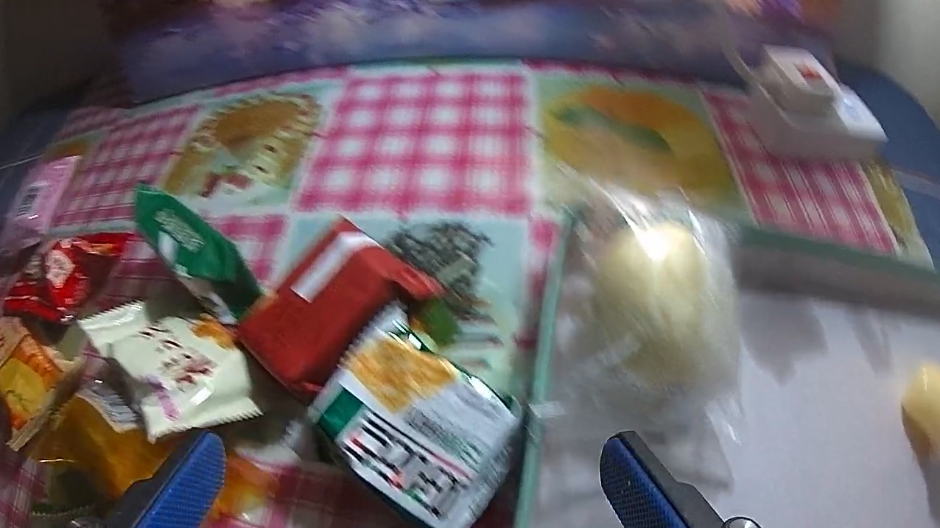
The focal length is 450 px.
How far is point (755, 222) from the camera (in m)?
0.182
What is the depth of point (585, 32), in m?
0.241
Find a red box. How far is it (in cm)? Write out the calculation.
Position in the image: (328, 311)
Opposite edges: (273, 376), (393, 253)
Size in pixels = √((393 − 273)² + (376 − 253)²) = 172 px
True size ≈ 7.0 cm
Distance = focal length × true size / size in pixels = 450 × 7.0 / 172 = 18.3 cm
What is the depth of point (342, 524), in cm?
15.6
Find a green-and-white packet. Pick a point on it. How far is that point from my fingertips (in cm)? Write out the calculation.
Where the fingertips would meet: at (412, 423), depth ≈ 12.9 cm
Green-and-white packet: at (423, 436), depth ≈ 14.3 cm
Forward = object depth − fingertip depth = 14.3 − 12.9 = 1.4 cm
Right of the fingertips ≈ 0.4 cm
Down from the fingertips ≈ 0.8 cm
Distance = √(forward² + right² + down²) = √(1.4² + 0.4² + 0.8²) = 1.7 cm
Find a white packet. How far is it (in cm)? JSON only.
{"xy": [180, 370], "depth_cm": 15.8}
